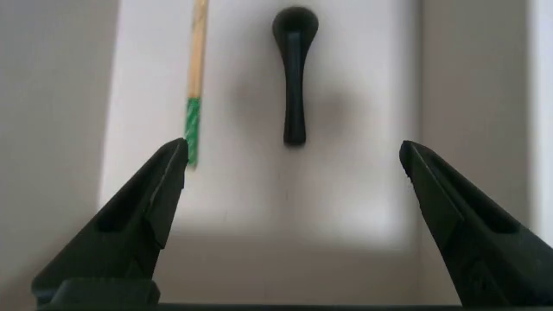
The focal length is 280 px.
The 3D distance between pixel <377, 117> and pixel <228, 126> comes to 15.7 cm.
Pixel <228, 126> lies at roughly 30.7 cm from the camera.
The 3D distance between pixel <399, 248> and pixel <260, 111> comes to 20.0 cm.
